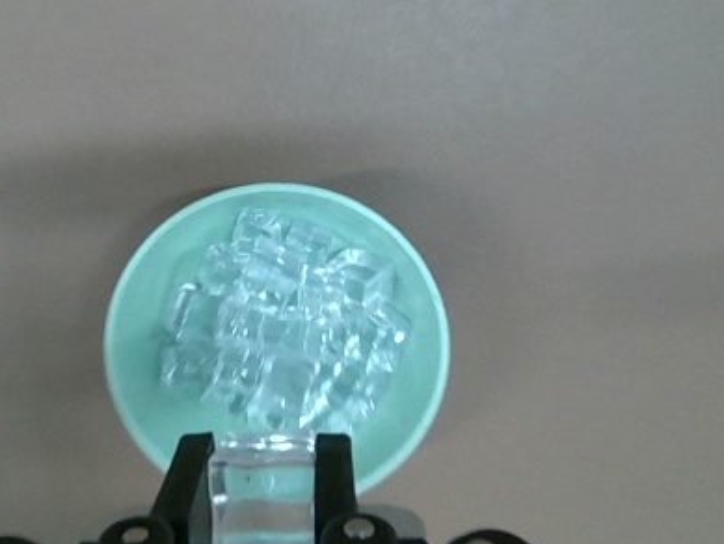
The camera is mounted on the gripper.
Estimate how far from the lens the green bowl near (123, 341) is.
28.7 cm.

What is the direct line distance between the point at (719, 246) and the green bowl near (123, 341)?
26.8 cm.

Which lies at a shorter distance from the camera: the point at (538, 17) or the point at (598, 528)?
The point at (538, 17).

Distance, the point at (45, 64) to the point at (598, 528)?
34.1 cm.

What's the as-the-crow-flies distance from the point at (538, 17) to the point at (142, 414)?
23.7 cm.

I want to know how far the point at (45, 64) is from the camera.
29.8 cm.

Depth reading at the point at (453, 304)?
33.9 cm.

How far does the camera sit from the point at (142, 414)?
29.4 cm.

